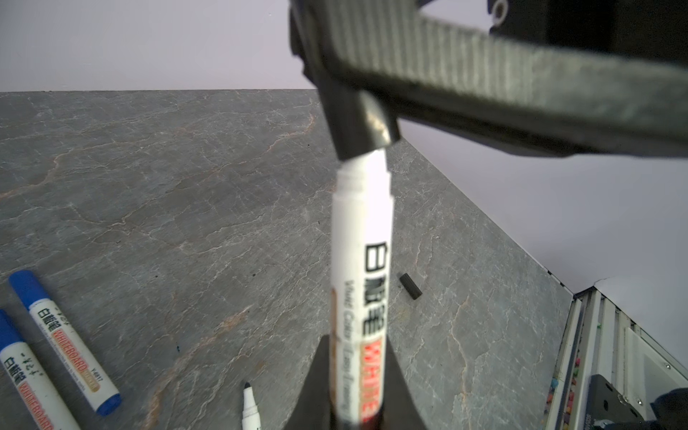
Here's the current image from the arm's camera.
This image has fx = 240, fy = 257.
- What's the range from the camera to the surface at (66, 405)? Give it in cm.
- Estimated at 17.7 cm.
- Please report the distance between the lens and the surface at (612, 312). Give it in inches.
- Approximately 18.8 in.
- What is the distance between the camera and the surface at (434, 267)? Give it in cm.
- Its depth is about 38.8 cm.
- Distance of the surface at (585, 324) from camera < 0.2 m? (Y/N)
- N.
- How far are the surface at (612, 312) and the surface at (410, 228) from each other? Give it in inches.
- Estimated: 17.6 in.
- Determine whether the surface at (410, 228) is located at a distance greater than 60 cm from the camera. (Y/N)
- N.
